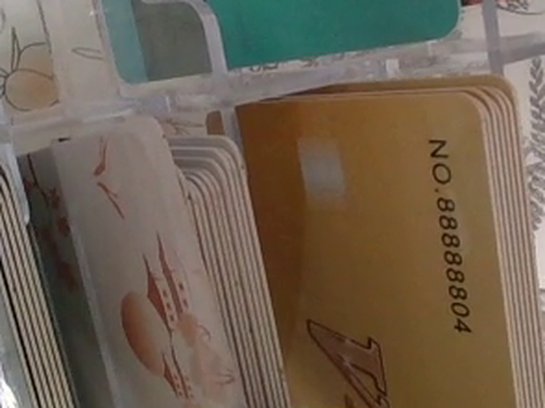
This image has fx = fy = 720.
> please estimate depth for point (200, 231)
Around 3.2 inches.
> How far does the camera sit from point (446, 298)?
Its depth is about 3.6 inches.
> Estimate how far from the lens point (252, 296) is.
I'd estimate 3.3 inches.
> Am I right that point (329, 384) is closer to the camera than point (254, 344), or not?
no
